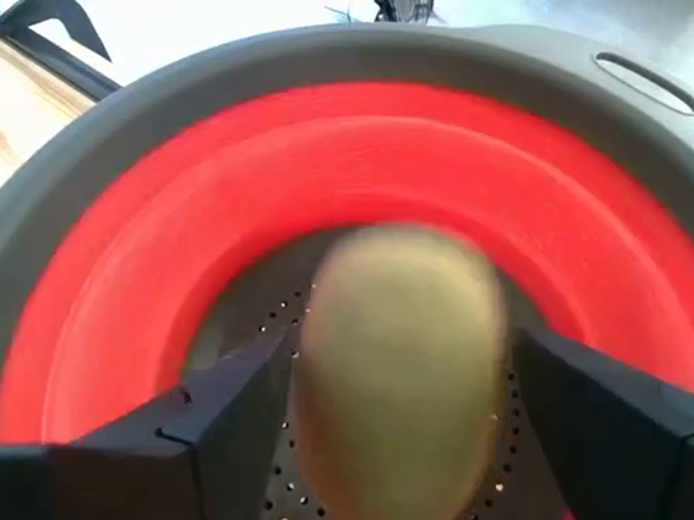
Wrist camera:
Roughly how far is pixel (64,74) from pixel (230,213) in the actual scene?
a. 40.5 centimetres b. 77.0 centimetres c. 277.5 centimetres d. 146.1 centimetres
a.
Is the distance from the camera to pixel (80,132) greater than the distance to pixel (234,461)?
a. Yes b. No
a.
Is pixel (64,74) nearer the camera than pixel (302,87) is?
a. Yes b. No
b.
How long would a straight line from pixel (146,200) to pixel (80,132) be?
2.5 centimetres
For this image, determine the depth of pixel (230,213).
a. 7.5 centimetres b. 34.1 centimetres c. 16.0 centimetres
c.
depth of pixel (164,214)
a. 4.3 centimetres b. 2.3 centimetres c. 7.9 centimetres d. 14.5 centimetres
d.
So how far is pixel (302,87) from pixel (234,461)?
a. 11.9 centimetres b. 19.5 centimetres
a.
distance from camera to pixel (146,200)?
a. 27.9 centimetres b. 14.2 centimetres
b.
